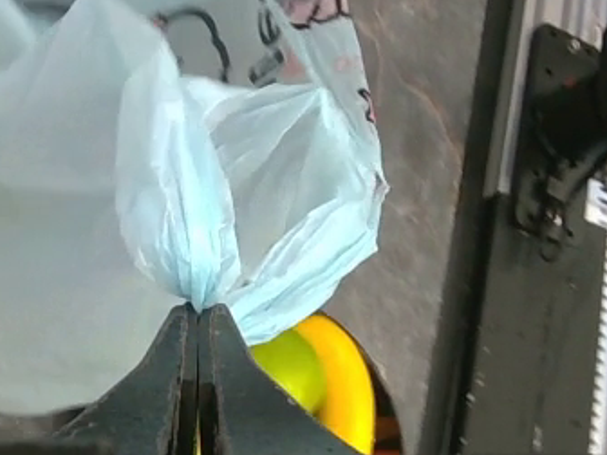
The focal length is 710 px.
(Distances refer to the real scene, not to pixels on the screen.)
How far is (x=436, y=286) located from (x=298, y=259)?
16.41 inches

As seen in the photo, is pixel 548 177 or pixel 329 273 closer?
pixel 329 273

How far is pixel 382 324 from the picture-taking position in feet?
1.726

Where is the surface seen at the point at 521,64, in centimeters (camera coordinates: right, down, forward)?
(18.6, -14.2, 64.3)

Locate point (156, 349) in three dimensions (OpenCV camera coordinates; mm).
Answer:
(-24, 20, 114)

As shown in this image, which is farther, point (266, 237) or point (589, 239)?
point (589, 239)

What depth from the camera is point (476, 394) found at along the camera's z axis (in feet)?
1.790

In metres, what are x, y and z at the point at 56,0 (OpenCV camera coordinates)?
(-0.153, -0.141, 0.424)

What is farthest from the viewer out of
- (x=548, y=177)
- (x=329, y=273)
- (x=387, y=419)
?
(x=548, y=177)

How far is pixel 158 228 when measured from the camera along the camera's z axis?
13.6 centimetres

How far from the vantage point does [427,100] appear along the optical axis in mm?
594

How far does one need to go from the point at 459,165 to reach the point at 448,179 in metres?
0.018

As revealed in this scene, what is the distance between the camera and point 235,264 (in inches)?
5.54

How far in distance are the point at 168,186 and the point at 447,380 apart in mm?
447

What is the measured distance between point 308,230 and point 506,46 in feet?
1.828

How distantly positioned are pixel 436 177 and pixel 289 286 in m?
0.443

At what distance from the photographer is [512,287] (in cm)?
58.3

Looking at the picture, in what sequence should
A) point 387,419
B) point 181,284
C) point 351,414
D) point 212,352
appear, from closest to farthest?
point 212,352, point 181,284, point 351,414, point 387,419

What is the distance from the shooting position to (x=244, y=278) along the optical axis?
0.481 feet

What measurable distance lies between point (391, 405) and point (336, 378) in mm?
57

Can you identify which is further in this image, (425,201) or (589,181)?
(589,181)

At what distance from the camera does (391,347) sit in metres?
0.524

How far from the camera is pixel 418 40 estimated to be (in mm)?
606
